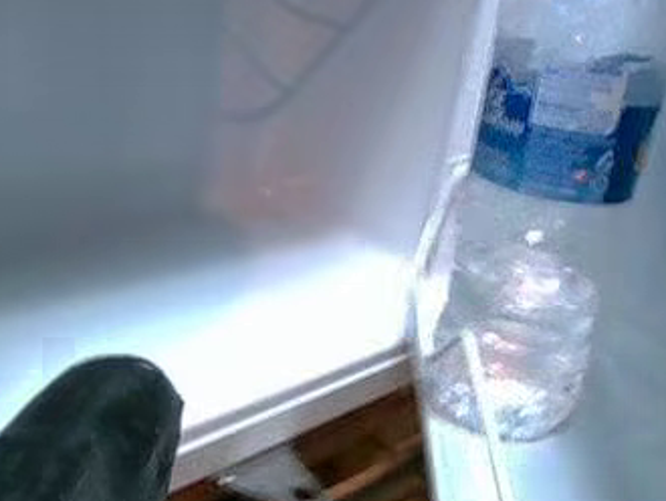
Distance from the bottle at (549, 196) to point (592, 124)?
Answer:
1.1 inches or so.
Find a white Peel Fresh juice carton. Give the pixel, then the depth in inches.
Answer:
This image doesn't seem to have a white Peel Fresh juice carton in it.
